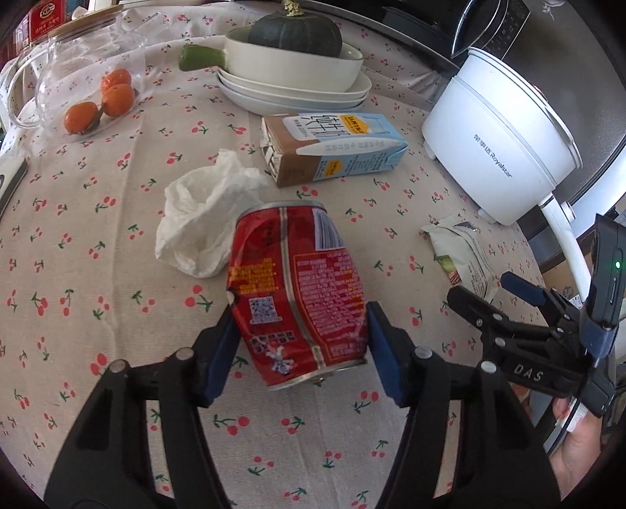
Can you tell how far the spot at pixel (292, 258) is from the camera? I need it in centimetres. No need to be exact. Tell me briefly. The distance between the lens and the spot at pixel (292, 258) is 10 centimetres.
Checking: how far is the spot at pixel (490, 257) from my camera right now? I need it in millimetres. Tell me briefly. Seen from the camera, the spot at pixel (490, 257) lies at a depth of 216 millimetres.
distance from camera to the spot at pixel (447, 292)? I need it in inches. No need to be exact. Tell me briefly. The estimated depth of the spot at pixel (447, 292) from the camera is 7 inches.
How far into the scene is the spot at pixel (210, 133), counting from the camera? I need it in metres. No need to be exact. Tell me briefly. The estimated depth of the spot at pixel (210, 133) from the camera is 0.18 metres.
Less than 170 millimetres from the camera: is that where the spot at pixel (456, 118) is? No
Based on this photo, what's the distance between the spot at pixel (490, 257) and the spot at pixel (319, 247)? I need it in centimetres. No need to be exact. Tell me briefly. The spot at pixel (490, 257) and the spot at pixel (319, 247) are 24 centimetres apart.
